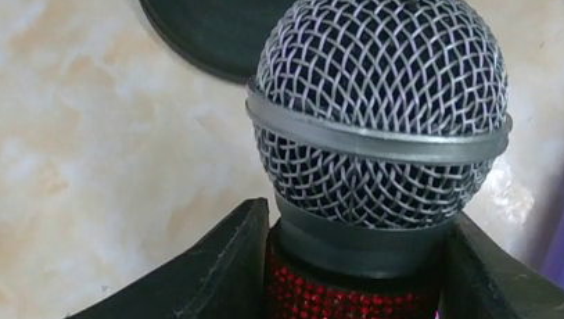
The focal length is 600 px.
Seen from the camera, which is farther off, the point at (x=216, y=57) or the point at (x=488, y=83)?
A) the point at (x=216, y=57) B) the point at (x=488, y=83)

A) the point at (x=216, y=57)

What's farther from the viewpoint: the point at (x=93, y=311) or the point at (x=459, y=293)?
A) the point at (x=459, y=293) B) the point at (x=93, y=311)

A) the point at (x=459, y=293)

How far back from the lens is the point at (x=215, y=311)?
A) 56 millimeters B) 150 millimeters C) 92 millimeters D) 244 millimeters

C) 92 millimeters

